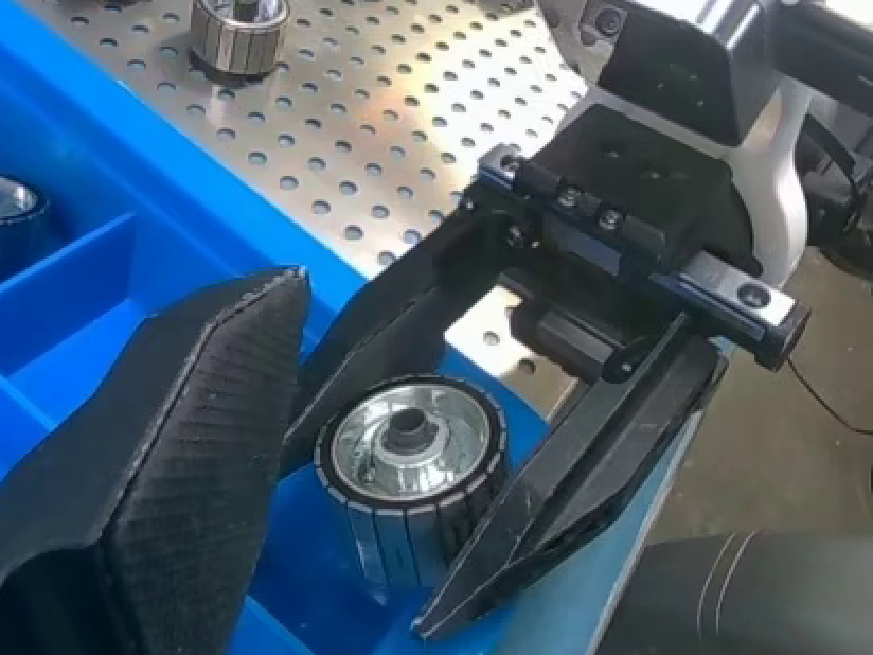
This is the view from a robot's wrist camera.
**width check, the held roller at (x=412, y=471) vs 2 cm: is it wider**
yes

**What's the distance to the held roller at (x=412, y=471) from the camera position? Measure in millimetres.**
147 mm

